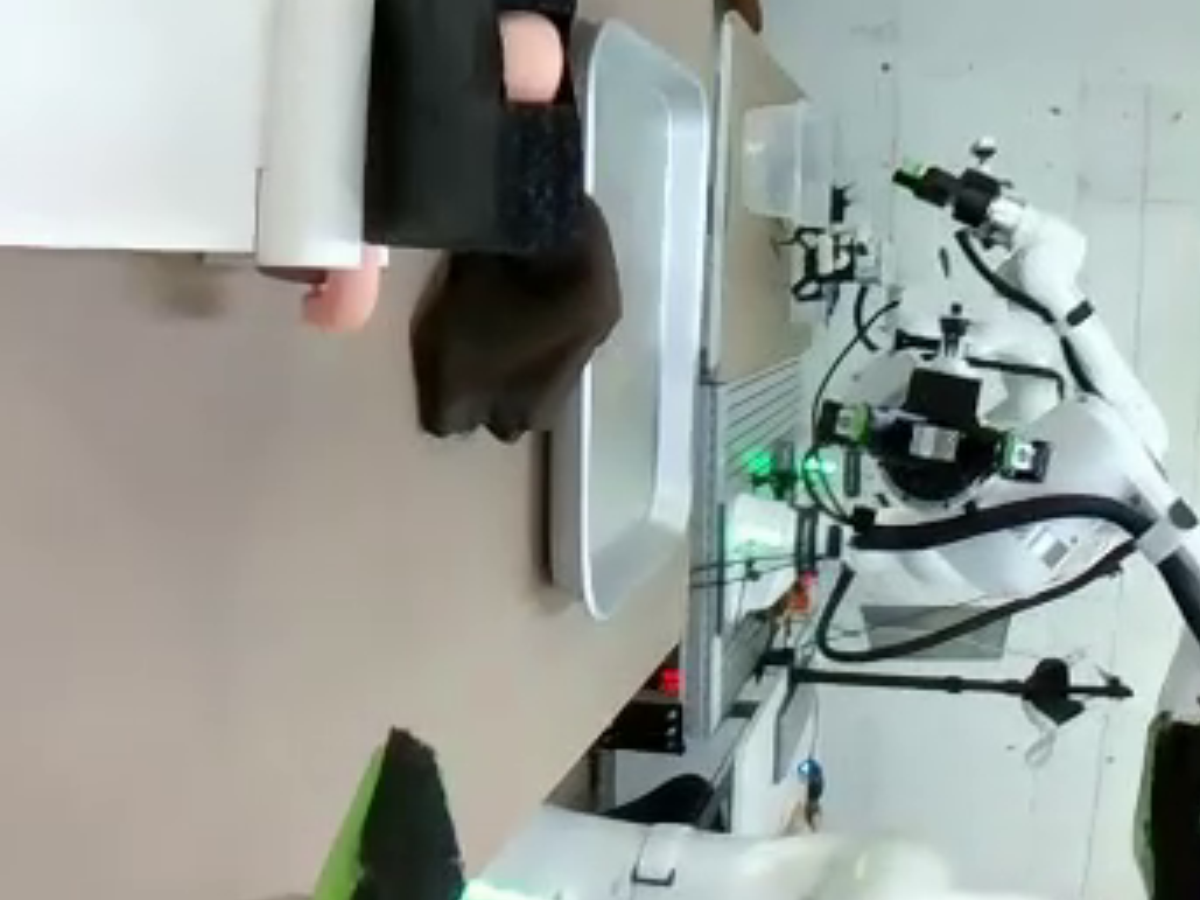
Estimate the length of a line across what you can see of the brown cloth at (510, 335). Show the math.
Real span ~ 10.2 cm
Endpoints: (417, 377), (618, 287)
Span in pixels = sqrt((618 - 417)**2 + (377 - 287)**2) = 220 px
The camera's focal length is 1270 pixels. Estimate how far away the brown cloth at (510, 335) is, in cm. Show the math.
Depth = focal length * real span / span in pixels = 1270 * 10.2 / 220 = 58.9 cm
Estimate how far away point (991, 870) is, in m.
3.695
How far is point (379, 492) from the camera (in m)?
0.519
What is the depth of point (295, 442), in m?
0.451
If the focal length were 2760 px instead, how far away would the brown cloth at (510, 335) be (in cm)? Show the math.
Depth = focal length * real span / span in pixels = 2760 * 10.2 / 220 = 128.0 cm
